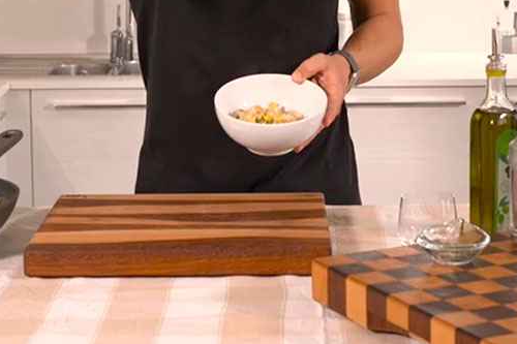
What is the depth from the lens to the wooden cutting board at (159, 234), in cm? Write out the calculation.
Edge pixels: (31, 238), (331, 236)
Real span across the line of sight ≈ 36.1 cm
Span in the image = sqrt((331 - 31)^2 + (238 - 236)^2) = 300 px
Focal length ≈ 1470 px
Distance = focal length * real span / span in the image = 1470 * 36.1 / 300 = 176.9 cm
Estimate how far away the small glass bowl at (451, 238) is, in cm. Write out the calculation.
Edge pixels: (413, 241), (490, 241)
Real span across the line of sight ≈ 8.7 cm
Span in the image = 490 - 413 = 77 px
Distance = focal length * real span / span in the image = 1470 * 8.7 / 77 = 166.1 cm
